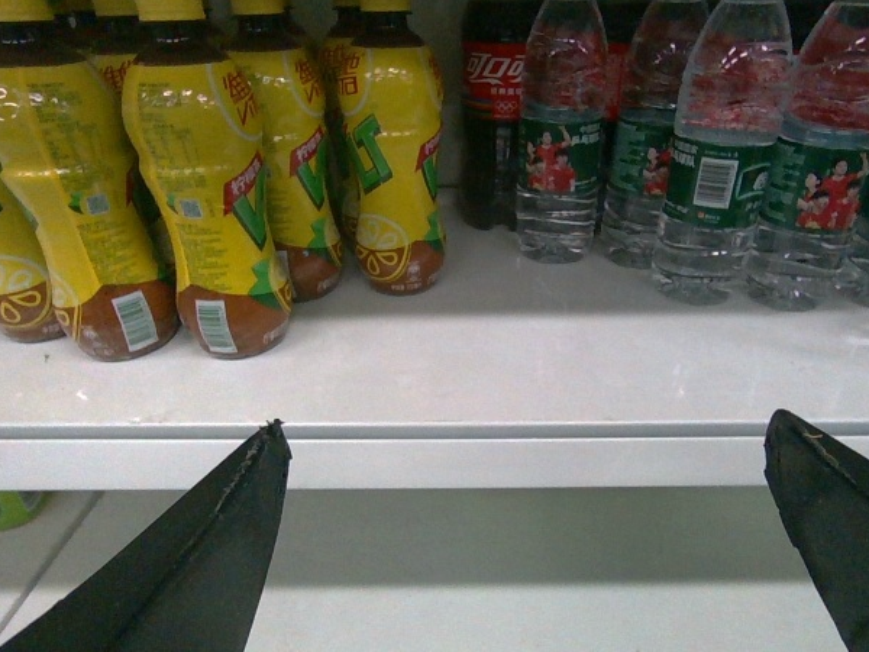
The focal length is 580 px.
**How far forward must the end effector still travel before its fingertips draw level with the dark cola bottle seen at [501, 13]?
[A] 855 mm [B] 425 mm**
B

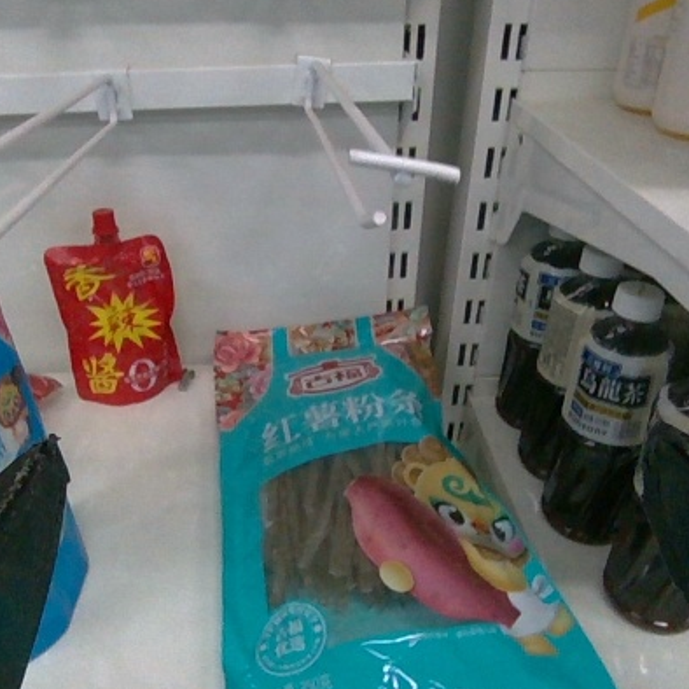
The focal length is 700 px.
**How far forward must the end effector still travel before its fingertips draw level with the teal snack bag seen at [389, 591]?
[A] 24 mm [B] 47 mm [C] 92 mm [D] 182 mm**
D

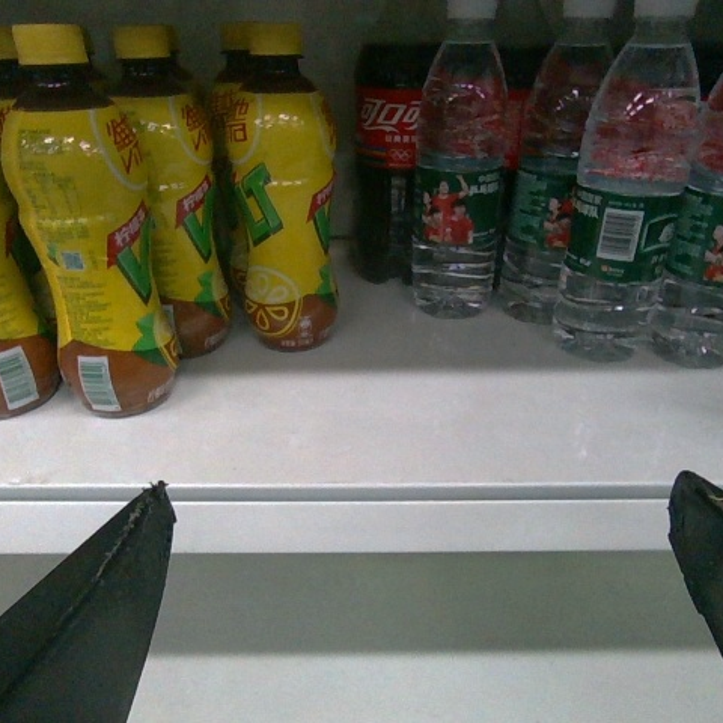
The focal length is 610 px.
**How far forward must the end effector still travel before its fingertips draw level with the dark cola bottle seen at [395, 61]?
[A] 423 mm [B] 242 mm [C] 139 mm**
A

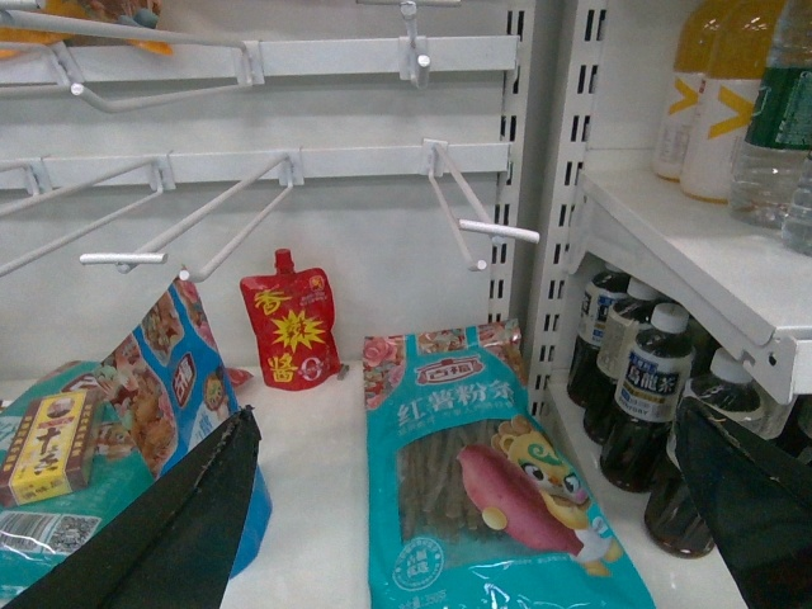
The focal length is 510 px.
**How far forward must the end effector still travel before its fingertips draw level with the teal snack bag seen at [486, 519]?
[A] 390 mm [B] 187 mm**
B

